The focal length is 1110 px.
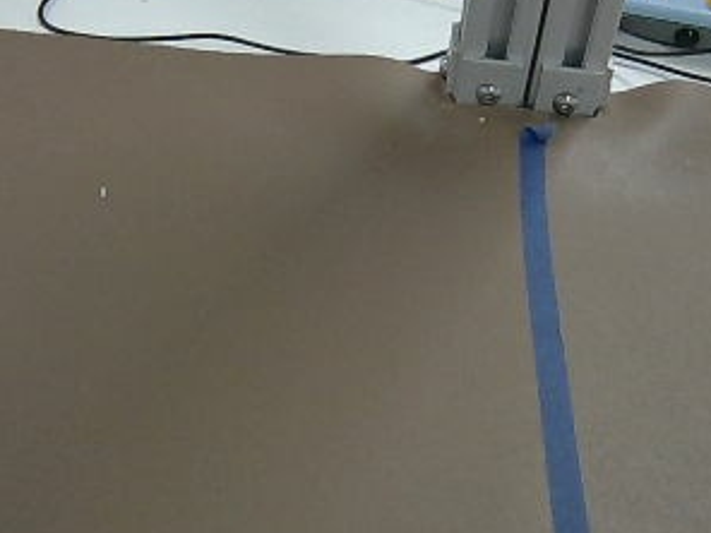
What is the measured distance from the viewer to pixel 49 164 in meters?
0.420

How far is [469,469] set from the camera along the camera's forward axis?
12.79 inches

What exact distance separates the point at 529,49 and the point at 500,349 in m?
0.147

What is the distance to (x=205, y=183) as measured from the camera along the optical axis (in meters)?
0.419

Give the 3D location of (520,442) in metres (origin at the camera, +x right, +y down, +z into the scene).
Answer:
(0.050, 0.053, 0.335)

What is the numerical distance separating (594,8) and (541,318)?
14.2cm

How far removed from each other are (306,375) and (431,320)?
0.050 meters

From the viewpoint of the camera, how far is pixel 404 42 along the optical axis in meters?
0.738

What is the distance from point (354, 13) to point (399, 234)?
0.392 metres

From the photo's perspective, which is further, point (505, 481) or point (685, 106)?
point (685, 106)

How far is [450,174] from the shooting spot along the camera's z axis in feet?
1.431

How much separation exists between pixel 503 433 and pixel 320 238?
0.343ft

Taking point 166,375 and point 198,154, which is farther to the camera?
point 198,154

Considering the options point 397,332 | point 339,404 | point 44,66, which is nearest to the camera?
point 339,404

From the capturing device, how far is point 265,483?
31.5cm

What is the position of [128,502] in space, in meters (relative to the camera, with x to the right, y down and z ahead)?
(-0.062, 0.064, 0.306)

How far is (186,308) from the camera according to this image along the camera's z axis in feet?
1.199

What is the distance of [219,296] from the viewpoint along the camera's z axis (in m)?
0.372

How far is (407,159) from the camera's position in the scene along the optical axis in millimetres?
442

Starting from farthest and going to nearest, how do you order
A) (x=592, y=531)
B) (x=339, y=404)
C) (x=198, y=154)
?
(x=198, y=154)
(x=339, y=404)
(x=592, y=531)

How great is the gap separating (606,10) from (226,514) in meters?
0.255

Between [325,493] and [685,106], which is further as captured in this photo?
[685,106]

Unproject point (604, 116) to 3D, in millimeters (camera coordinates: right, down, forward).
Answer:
(107, -64, 471)
